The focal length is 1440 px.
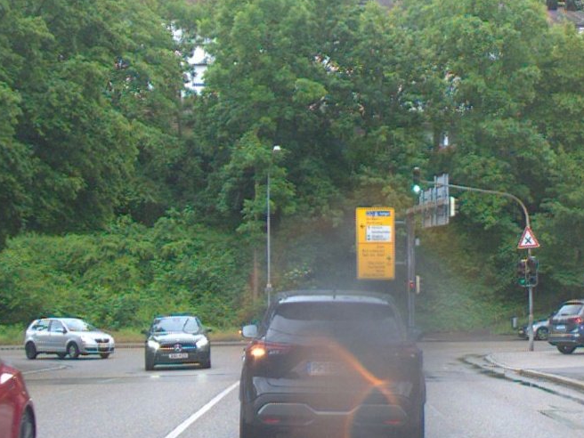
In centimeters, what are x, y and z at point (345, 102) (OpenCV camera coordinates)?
(296, -606, 7883)

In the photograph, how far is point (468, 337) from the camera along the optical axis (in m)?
73.9

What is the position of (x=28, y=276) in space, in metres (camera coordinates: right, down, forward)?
(-13.81, 2.87, 76.19)

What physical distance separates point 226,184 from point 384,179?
8.79 m

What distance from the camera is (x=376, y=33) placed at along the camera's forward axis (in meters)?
78.8

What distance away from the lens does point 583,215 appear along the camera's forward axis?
77068mm

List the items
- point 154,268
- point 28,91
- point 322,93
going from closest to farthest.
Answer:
point 28,91 < point 322,93 < point 154,268

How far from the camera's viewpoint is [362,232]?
243 feet

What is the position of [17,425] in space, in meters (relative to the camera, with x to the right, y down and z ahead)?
(-2.13, 1.53, 11.23)

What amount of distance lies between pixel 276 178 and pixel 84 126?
3478 centimetres

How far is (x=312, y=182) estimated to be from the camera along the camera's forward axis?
79.5 metres

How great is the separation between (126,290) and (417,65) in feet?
64.3

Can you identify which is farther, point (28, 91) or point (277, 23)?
point (277, 23)

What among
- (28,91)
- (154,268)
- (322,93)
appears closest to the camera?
(28,91)

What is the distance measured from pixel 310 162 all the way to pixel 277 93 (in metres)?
4.03

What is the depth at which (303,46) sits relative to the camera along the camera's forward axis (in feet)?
255

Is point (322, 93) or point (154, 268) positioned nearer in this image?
point (322, 93)

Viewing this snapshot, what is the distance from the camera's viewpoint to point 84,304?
252 ft

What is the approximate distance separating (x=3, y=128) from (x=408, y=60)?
4207 centimetres

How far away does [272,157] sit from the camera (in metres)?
76.8

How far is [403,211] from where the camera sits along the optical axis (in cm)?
7720

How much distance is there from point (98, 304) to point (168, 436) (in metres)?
62.6
